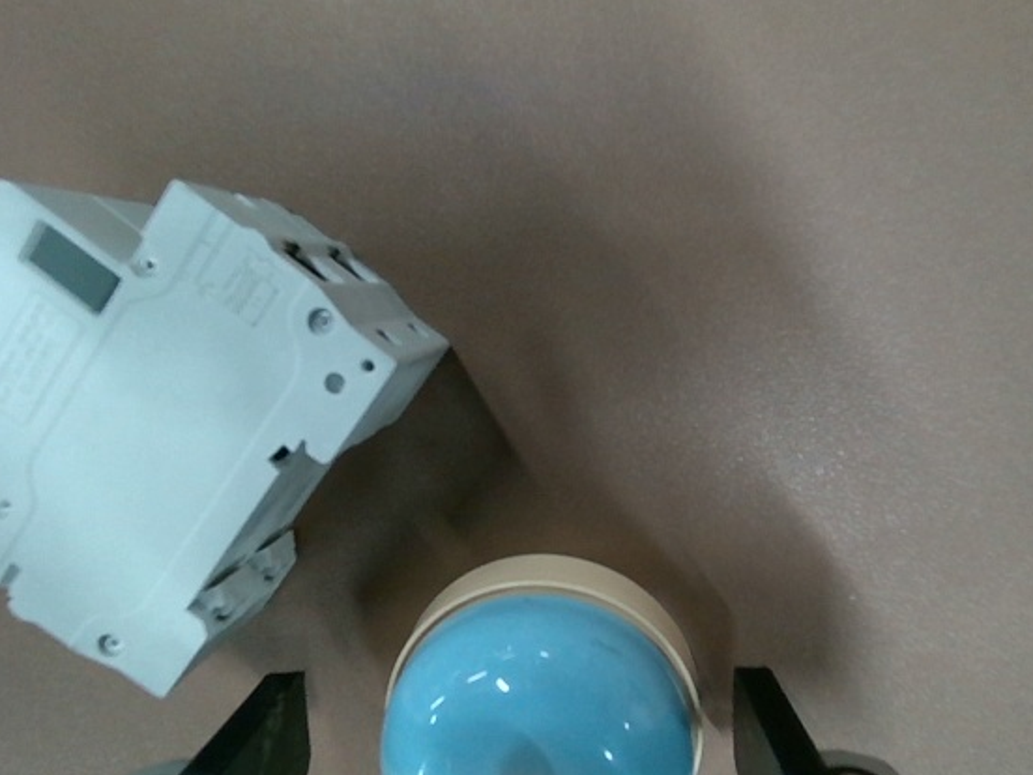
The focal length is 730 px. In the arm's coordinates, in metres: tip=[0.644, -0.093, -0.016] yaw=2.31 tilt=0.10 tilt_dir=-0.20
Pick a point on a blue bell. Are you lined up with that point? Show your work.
Blue bell: at (541, 725)
Going straight down, the gripper lands at: (519, 682)
Offset right in the image ≈ 0.011 m
Offset up in the image ≈ 0.017 m, after correcting for the viewing angle (in raw pixels, the point is below the landing spot)
Image right, in the arm's axes = (cos(yaw), sin(yaw)) = (cos(2.31), sin(2.31)) = (-0.674, 0.739)
Image up, in the arm's axes = (-sin(yaw), cos(yaw)) = (-0.739, -0.674)
Move = offset right × image right + offset up × image up = 0.011 × (-0.674, 0.739) + 0.017 × (-0.739, -0.674) = (-0.020, -0.003) m
Goal = tip + move = (0.644, -0.093) + (-0.020, -0.003) = (0.624, -0.096) m
Distance to move = √((-0.020)² + (-0.003)²) = 0.02022 m
Lined up (within 0.02 m)? 0.02022 ≥ 0.02, so no
